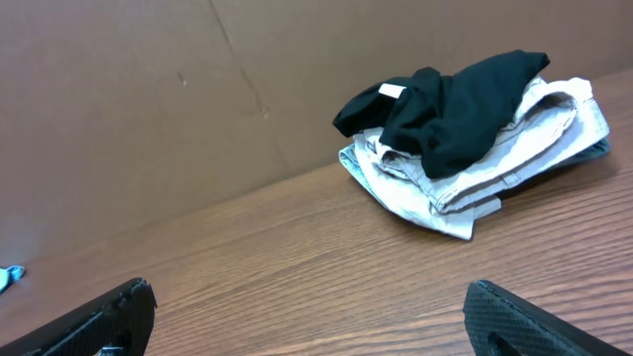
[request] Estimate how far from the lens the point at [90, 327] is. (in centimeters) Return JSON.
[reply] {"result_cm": 6.8}
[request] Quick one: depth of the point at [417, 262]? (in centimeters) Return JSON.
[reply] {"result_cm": 34.7}
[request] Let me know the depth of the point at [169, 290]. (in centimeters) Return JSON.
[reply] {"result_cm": 46.1}
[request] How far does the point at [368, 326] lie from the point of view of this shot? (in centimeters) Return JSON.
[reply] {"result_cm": 30.0}
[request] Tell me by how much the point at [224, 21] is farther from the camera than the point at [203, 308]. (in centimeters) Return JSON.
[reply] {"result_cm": 11.7}
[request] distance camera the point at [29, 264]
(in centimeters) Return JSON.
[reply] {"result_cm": 74.8}
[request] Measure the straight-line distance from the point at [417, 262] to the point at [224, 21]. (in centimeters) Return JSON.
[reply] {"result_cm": 45.2}
